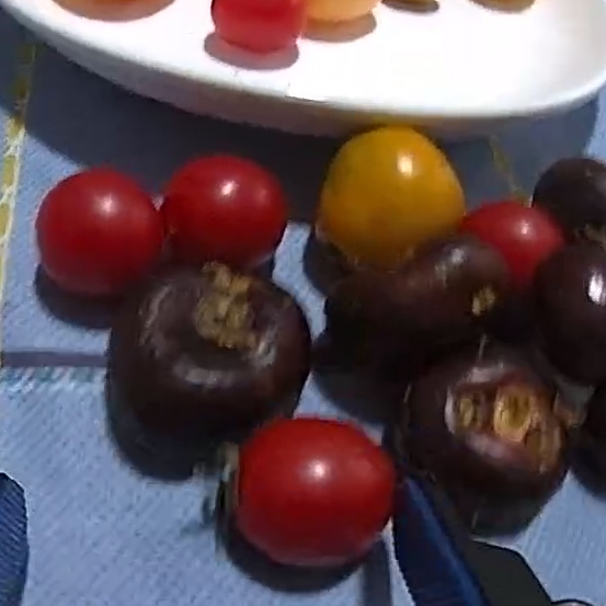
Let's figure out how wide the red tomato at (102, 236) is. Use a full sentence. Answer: From the image, the width of the red tomato at (102, 236) is estimated at 0.029 m.
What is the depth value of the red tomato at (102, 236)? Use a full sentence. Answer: The estimated depth of the red tomato at (102, 236) from the camera is 0.148 m.
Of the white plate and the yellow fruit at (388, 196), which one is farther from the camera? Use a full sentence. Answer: Ranking the yellow fruit at (388, 196) and the white plate by depth, the farther comes out as the white plate.
